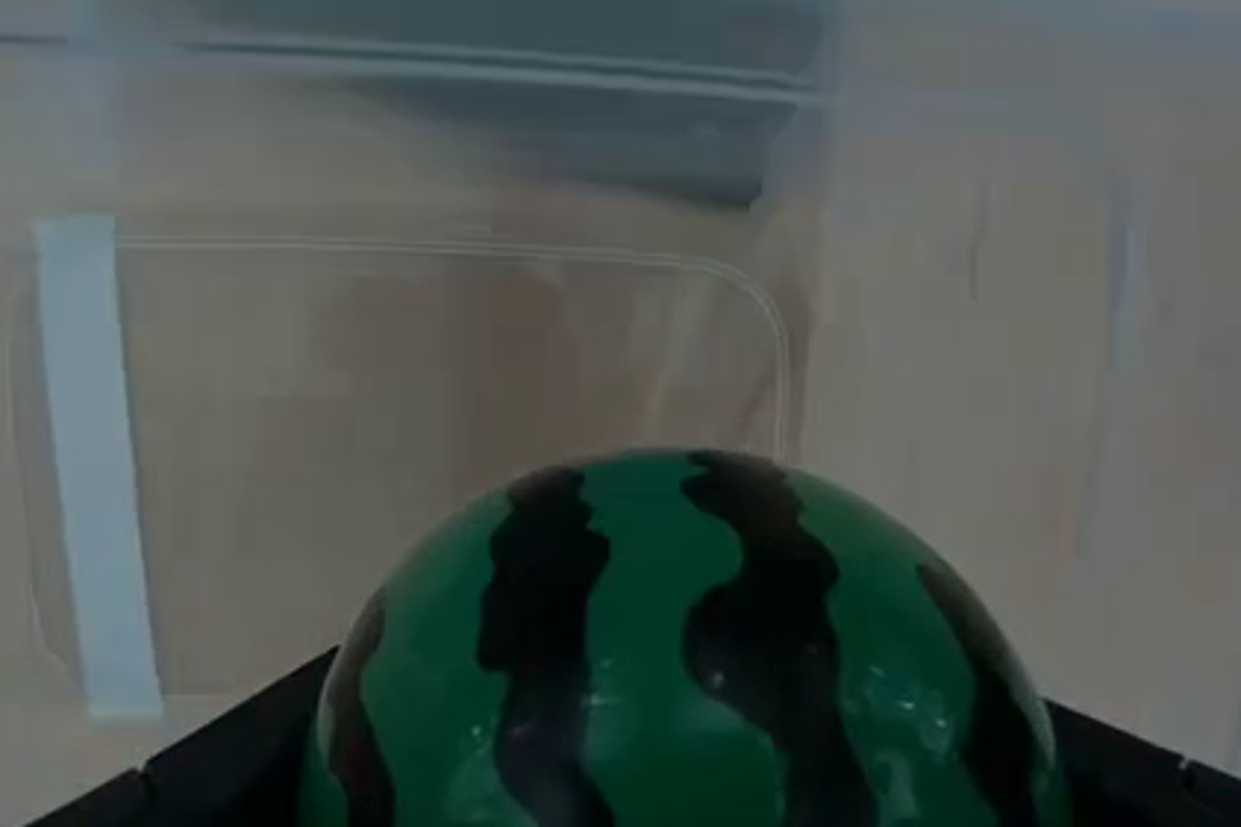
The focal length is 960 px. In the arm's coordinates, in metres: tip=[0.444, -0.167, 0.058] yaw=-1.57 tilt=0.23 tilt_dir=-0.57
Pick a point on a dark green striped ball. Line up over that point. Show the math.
Dark green striped ball: pixel (686, 804)
Where the gripper would land: (633, 698)
Gap right in the picture ≈ -0.007 m, ignoring height (the point only appears right of the landing spot because of the viewpoint)
Gap up in the picture ≈ 0.010 m, ignoring height (the point only appears below the landing spot because of the viewpoint)
Picture right, in the arm's axes = (cos(yaw), sin(yaw)) = (cos(-1.57), sin(-1.57)) = (0.001, -1.000)
Picture up, in the arm's axes = (-sin(yaw), cos(yaw)) = (1.000, 0.001)
Move = gap right × picture right + gap up × picture up = -0.007 × (0.001, -1.000) + 0.010 × (1.000, 0.001) = (0.010, 0.007) m
Goal = tip + move = (0.444, -0.167) + (0.010, 0.007) = (0.454, -0.160) m
Length of the move = √(0.010² + 0.007²) = 0.012 m
Lined up before the move (within 0.02 m)? 0.012 < 0.02, so yes
